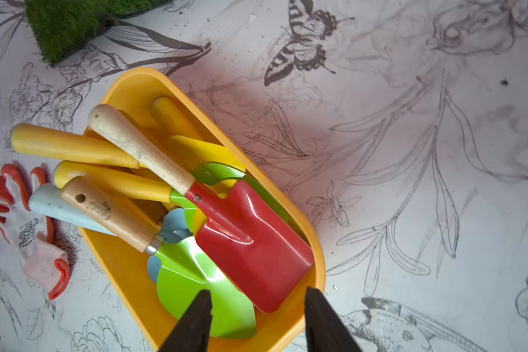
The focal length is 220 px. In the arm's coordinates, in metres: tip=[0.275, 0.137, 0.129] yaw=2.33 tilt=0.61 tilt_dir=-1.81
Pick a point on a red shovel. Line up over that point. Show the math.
Red shovel: pixel (247, 239)
Where the gripper would land: (296, 251)
Error right in the picture ≈ -0.040 m
Error up in the picture ≈ 0.006 m
Picture right, in the arm's axes = (cos(yaw), sin(yaw)) = (cos(2.33), sin(2.33)) = (-0.688, 0.725)
Picture up, in the arm's axes = (-sin(yaw), cos(yaw)) = (-0.725, -0.688)
Move = error right × picture right + error up × picture up = -0.040 × (-0.688, 0.725) + 0.006 × (-0.725, -0.688) = (0.023, -0.033) m
Target = tip + move = (0.275, 0.137) + (0.023, -0.033) = (0.298, 0.104) m
Distance to move = √(0.023² + (-0.033)²) = 0.040 m
Lined up already (within 0.02 m)? 0.040 ≥ 0.02, so no
